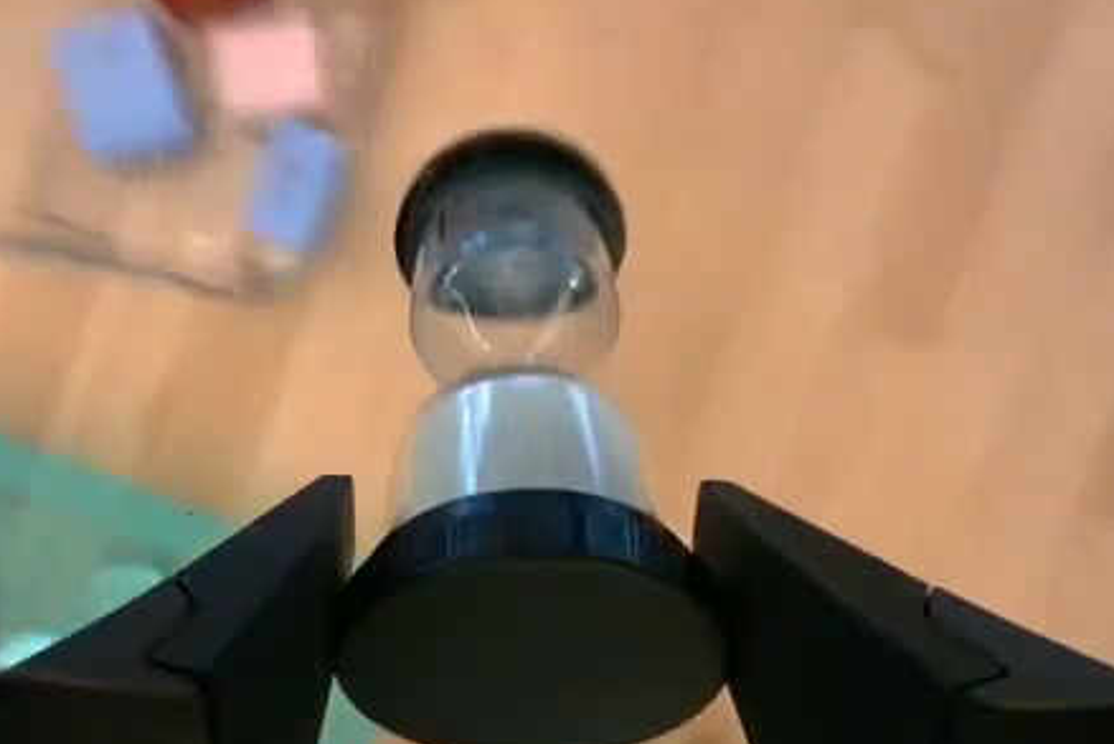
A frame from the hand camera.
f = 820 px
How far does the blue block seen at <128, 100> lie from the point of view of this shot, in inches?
13.4 in

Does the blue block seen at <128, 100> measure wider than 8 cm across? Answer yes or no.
no

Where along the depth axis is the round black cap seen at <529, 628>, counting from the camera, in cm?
8.7 cm

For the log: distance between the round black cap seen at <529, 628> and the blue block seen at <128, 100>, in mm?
322 mm

